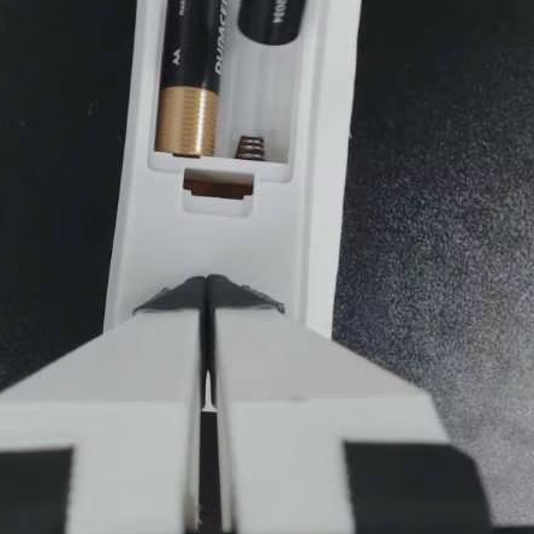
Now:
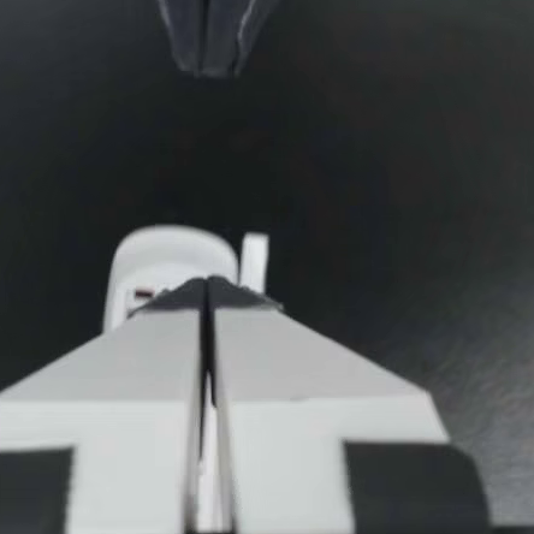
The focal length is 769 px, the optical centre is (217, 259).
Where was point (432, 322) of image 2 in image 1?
out of view
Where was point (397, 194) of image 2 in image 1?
out of view
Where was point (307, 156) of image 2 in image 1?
out of view
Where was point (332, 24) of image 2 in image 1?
out of view
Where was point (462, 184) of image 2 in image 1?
out of view
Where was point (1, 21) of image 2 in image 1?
out of view
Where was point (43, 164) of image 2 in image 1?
out of view
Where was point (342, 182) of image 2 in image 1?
out of view
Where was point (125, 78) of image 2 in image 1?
out of view
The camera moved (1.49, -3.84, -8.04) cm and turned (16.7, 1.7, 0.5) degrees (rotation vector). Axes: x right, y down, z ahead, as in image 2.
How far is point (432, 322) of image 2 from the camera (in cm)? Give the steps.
Same point in image 1: out of view, so can't triangulate
Depth by eye ≈ 30.0 cm
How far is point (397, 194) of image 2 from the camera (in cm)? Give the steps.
Same point in image 1: out of view, so can't triangulate
Depth by eye ≈ 31.4 cm
